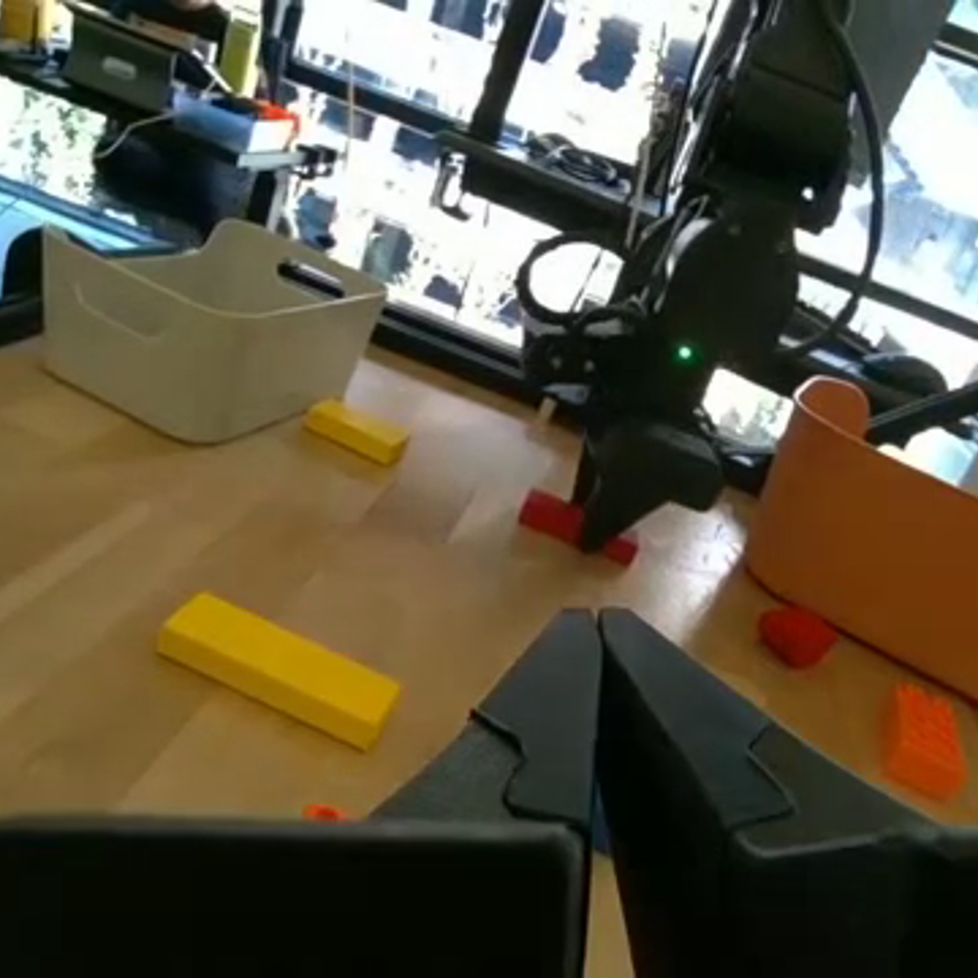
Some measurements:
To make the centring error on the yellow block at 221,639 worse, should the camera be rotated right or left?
Right.
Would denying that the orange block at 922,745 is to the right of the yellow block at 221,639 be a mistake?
Yes.
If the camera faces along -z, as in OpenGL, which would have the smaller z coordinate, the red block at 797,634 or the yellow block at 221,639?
The red block.
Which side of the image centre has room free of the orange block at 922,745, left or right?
Left.
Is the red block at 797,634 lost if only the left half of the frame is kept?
Yes.
